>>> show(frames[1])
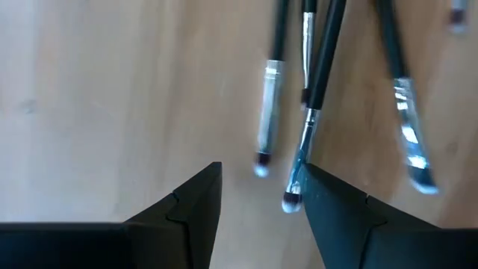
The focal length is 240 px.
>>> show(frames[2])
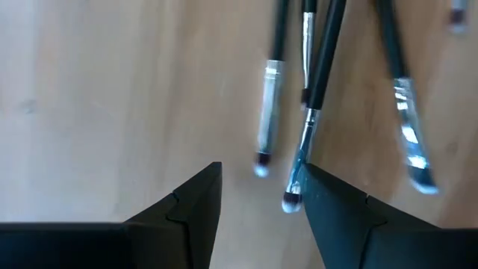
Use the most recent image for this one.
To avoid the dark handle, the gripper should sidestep left.
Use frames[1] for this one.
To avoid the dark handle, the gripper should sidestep left.
